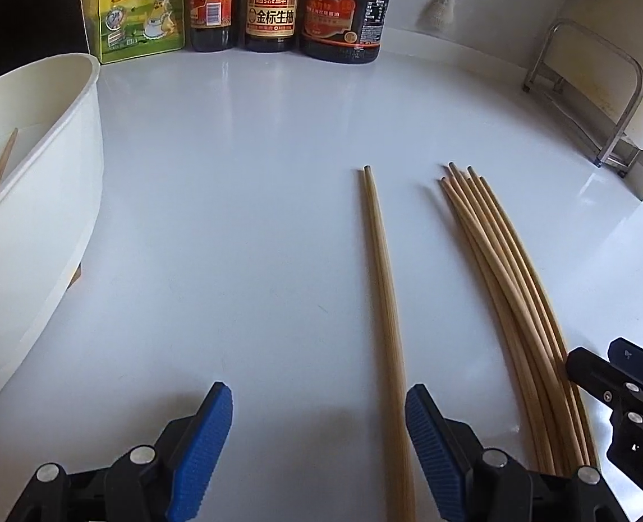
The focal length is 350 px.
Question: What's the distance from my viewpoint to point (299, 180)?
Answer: The depth is 21.1 centimeters.

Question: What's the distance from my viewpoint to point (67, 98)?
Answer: The depth is 18.5 centimeters.

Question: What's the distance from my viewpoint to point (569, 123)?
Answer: The depth is 38.4 centimeters.

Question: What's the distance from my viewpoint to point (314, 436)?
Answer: The depth is 11.9 centimeters.

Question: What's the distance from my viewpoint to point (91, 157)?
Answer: The depth is 13.6 centimeters.

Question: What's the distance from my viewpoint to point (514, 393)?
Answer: The depth is 13.9 centimeters.

